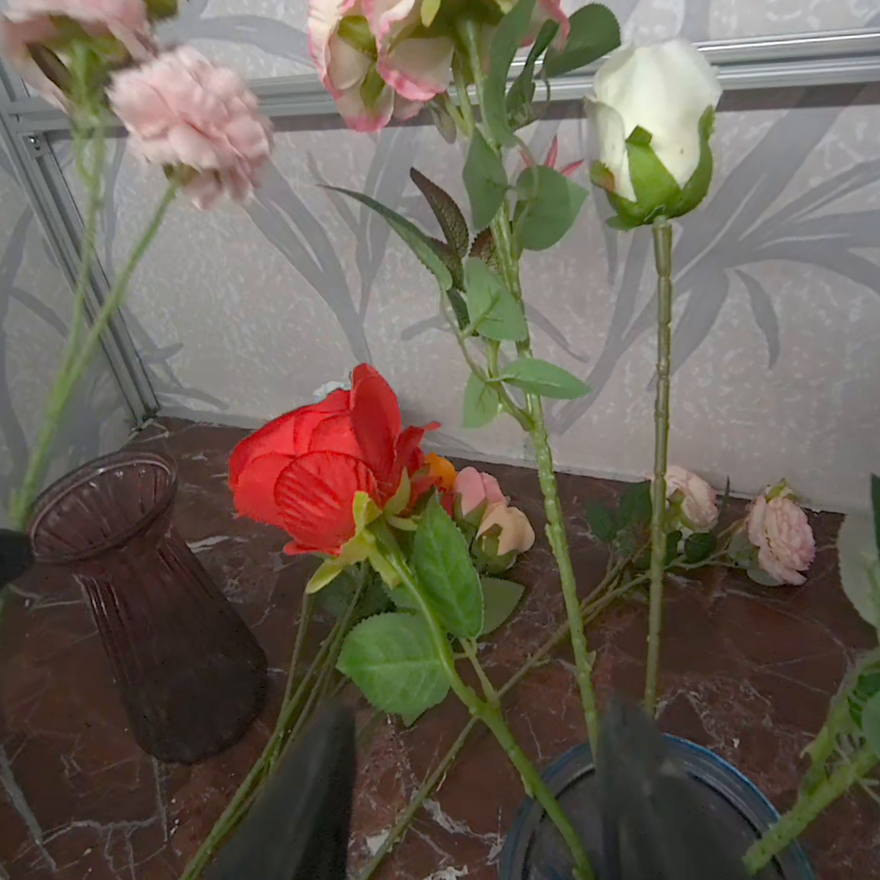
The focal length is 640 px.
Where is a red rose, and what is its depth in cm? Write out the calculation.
Position in the image: (337, 448)
Endpoints: (259, 520), (400, 413)
Size in the image = sqrt((400 - 259)^2 + (520 - 413)^2) = 177 px
Physical size ≈ 6.6 cm
Distance from the camera = focal length * physical size / size in the image = 640 * 6.6 / 177 = 23.9 cm
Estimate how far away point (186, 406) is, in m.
0.950
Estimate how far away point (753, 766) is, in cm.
43.7
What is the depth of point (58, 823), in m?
0.468
